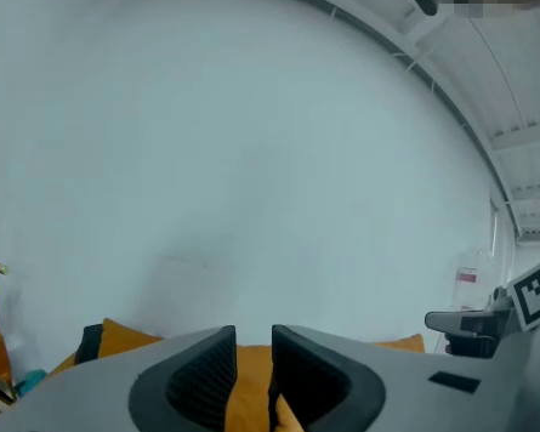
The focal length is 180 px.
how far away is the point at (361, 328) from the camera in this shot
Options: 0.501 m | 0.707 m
0.707 m
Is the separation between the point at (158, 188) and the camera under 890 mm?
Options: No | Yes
Yes
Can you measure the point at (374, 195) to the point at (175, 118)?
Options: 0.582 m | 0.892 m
0.892 m
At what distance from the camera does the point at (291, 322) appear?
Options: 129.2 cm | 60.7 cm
60.7 cm
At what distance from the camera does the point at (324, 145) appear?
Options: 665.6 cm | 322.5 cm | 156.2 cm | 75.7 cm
75.7 cm
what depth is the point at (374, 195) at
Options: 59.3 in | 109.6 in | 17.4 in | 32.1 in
32.1 in
